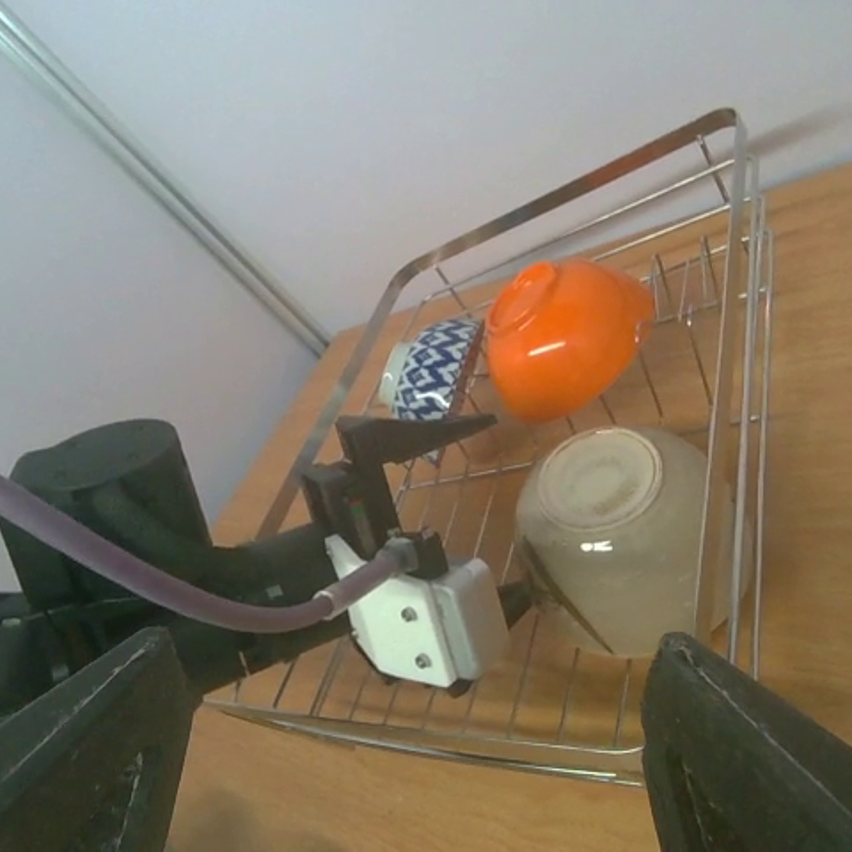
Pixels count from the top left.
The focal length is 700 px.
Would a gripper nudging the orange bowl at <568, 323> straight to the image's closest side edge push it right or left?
Right
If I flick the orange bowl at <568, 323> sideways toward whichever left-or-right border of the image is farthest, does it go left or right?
Left
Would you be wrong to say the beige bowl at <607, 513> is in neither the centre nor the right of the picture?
Yes
